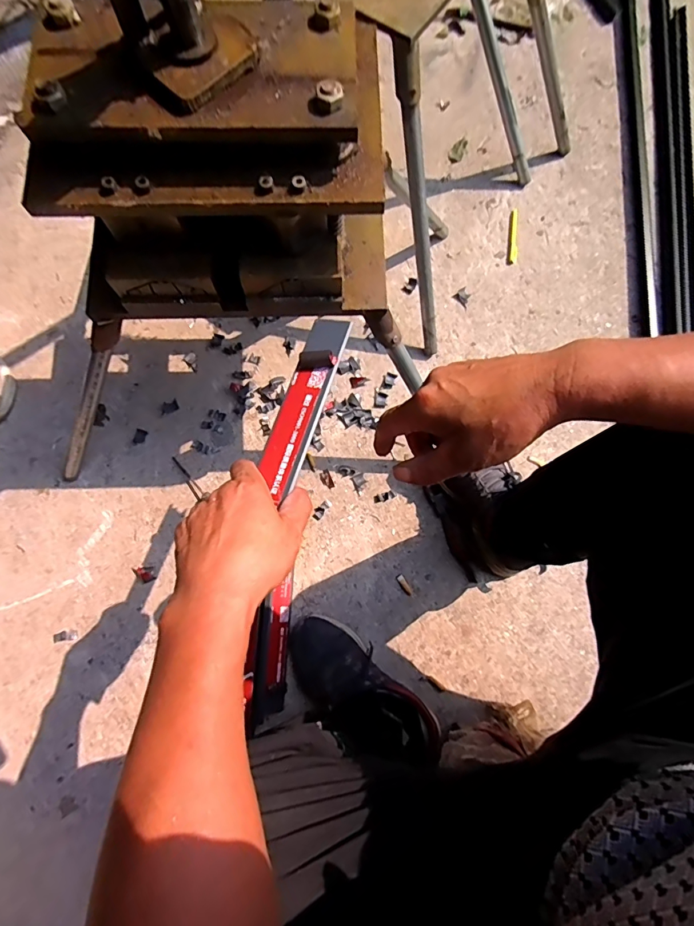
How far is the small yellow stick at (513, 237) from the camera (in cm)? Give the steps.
Opposite edges: (513, 210), (513, 264)
Actual span ≈ 11.5 cm
Apparent span = 264 - 210 = 54 px
Focal length ≈ 430 px
Depth = focal length * actual span / apparent span = 430 * 11.5 / 54 = 91.6 cm
